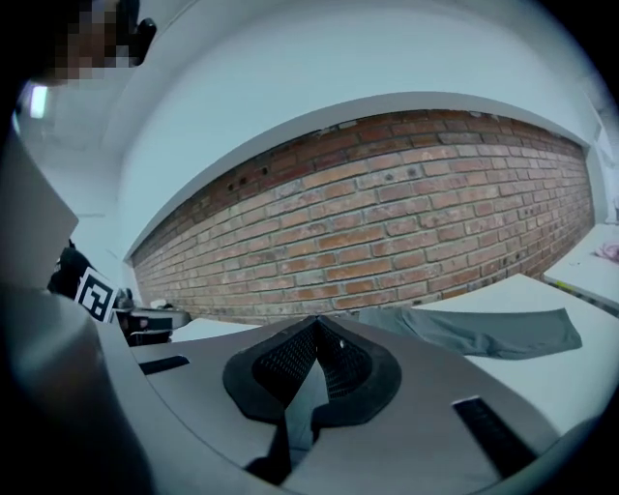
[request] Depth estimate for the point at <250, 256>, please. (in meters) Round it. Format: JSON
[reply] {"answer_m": 0.60}
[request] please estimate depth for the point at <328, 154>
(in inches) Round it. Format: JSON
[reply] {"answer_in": 19}
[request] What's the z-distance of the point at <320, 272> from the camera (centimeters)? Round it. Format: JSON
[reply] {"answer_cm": 54}
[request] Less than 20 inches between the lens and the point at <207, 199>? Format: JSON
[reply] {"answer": false}
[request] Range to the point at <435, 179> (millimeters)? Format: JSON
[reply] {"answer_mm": 403}
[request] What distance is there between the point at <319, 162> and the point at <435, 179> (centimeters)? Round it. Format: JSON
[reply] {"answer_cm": 42}
